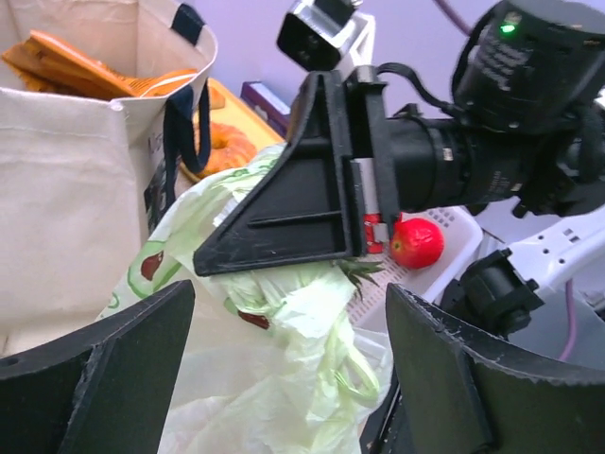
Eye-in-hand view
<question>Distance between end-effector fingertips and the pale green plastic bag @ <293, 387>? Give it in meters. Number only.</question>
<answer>0.069</answer>
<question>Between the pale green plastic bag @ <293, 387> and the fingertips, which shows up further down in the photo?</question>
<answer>the pale green plastic bag @ <293, 387></answer>
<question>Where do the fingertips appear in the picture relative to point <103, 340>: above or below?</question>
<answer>above</answer>
